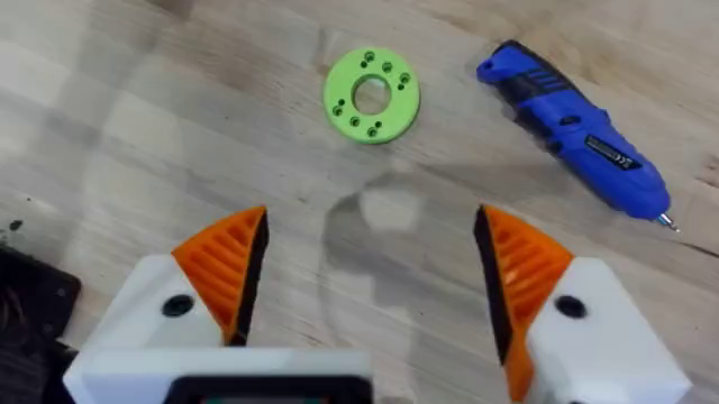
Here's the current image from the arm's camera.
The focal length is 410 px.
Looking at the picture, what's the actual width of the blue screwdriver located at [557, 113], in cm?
5.3 cm
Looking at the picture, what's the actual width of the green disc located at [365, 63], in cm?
8.8 cm
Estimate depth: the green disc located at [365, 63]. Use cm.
38.1 cm
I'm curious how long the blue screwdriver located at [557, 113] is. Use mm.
200 mm
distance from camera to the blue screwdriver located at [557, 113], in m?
0.346 m
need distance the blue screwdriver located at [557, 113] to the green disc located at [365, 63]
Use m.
0.174 m
